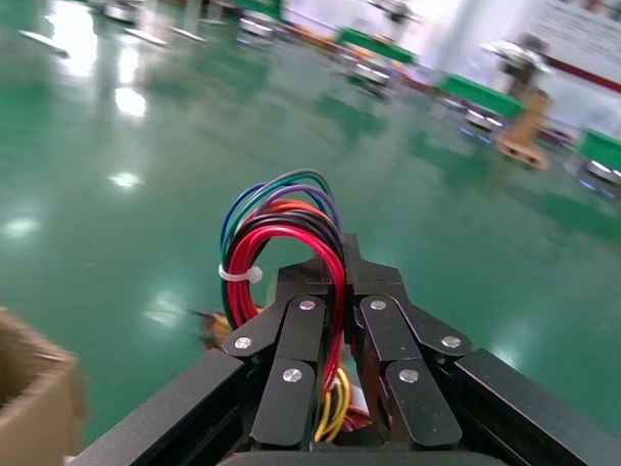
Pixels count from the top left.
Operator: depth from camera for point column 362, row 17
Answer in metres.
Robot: 5.65 metres.
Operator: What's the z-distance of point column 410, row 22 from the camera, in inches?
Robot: That's 216 inches.
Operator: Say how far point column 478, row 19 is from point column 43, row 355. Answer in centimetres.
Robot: Somewhere around 591 centimetres.
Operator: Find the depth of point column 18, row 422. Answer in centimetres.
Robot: It's roughly 35 centimetres from the lens.
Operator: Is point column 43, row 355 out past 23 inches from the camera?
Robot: No.
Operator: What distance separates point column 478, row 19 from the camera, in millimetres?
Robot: Roughly 5230 millimetres from the viewpoint.
